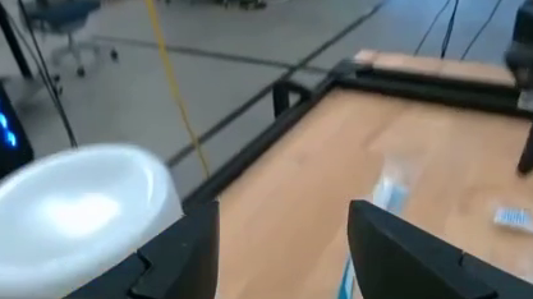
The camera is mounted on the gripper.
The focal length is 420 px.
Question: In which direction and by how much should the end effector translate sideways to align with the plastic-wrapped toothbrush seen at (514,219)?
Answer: 10.7 inches to the right.

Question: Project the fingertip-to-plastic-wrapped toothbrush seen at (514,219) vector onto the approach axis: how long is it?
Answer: Around 11.0 inches.

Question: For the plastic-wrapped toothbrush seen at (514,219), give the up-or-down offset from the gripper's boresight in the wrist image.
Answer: 6.5 inches down.

